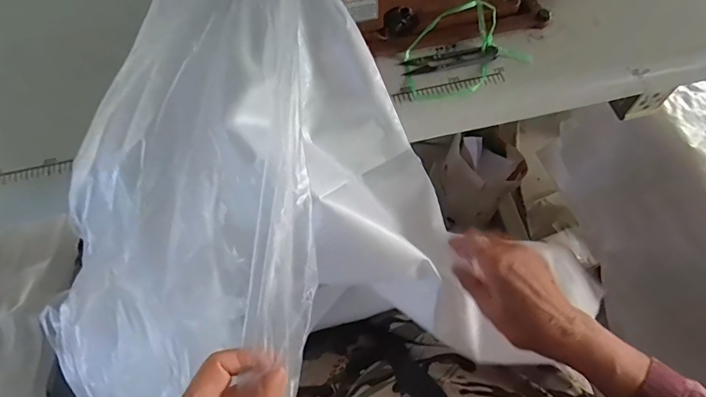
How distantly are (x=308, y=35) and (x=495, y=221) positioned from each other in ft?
2.683

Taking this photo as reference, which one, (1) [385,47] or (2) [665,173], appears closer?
(1) [385,47]

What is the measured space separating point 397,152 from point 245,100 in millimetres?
160

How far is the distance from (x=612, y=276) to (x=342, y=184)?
52.7cm

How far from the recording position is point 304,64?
0.400 meters

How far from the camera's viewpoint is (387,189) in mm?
453

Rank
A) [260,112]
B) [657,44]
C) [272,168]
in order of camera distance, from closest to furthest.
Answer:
1. [272,168]
2. [260,112]
3. [657,44]

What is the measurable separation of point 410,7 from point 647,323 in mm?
602

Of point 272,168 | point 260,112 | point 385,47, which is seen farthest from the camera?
point 385,47

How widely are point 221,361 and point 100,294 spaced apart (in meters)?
0.166

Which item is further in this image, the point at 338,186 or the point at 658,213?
the point at 658,213

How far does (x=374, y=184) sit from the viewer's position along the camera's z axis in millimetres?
455

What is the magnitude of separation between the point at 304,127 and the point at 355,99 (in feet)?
0.188

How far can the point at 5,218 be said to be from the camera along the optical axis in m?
0.672

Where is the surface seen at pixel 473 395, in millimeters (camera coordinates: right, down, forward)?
(111, 181, 388)

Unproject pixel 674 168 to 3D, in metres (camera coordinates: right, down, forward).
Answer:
(0.494, -0.046, 0.632)

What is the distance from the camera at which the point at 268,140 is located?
0.369 metres

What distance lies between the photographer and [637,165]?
665 mm

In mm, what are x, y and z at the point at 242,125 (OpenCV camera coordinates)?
(-95, -63, 368)

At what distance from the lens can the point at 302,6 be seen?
37.9cm

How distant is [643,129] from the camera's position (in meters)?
0.658

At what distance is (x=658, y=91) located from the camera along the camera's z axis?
0.581 metres

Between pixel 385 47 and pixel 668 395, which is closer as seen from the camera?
pixel 668 395
